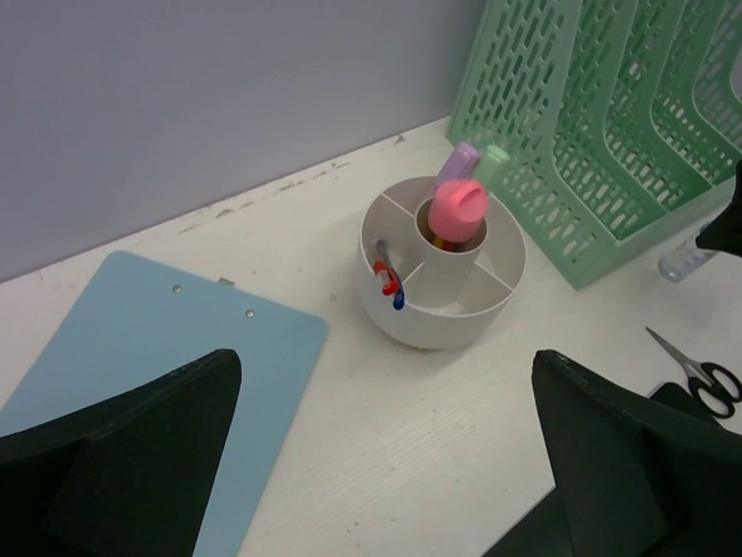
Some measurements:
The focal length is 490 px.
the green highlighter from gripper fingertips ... 319 millimetres.
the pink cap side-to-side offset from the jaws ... Right 48 millimetres.
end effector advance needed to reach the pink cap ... 207 millimetres.
